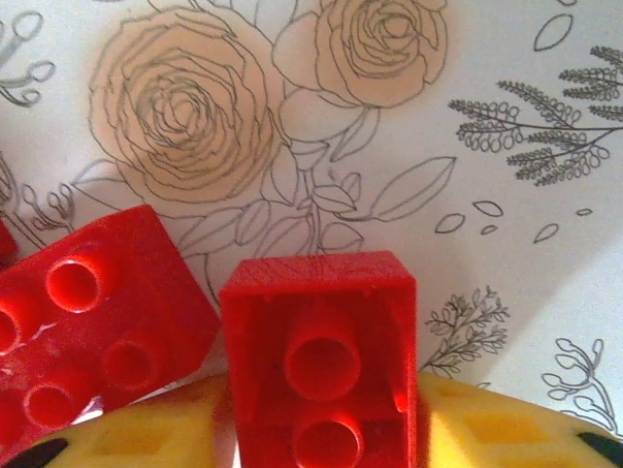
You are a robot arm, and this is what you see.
The point at [55, 428] lies at roughly 6.9 cm from the camera.
The point at [209, 321] lies at roughly 8.7 cm from the camera.
The point at [367, 428] lies at roughly 7.6 cm from the camera.
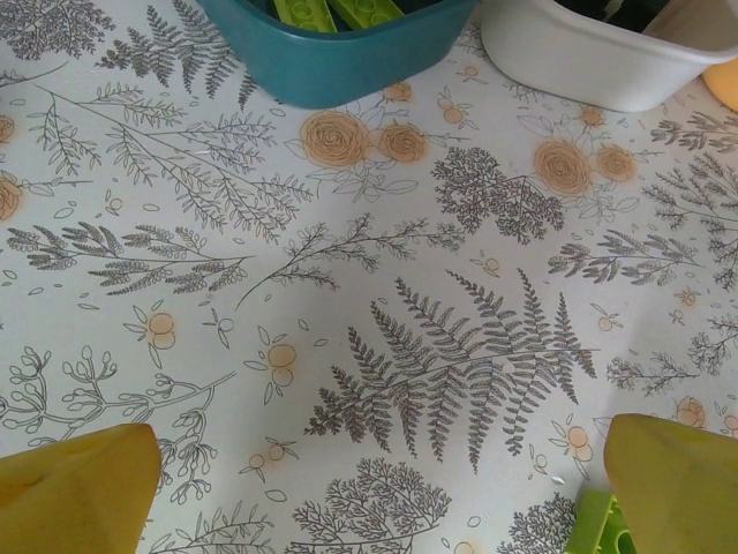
The point at [68, 92] lies at roughly 24.0 cm from the camera.
The point at [156, 246] lies at roughly 22.1 cm from the camera.
The point at [323, 114] lies at roughly 26.7 cm from the camera.
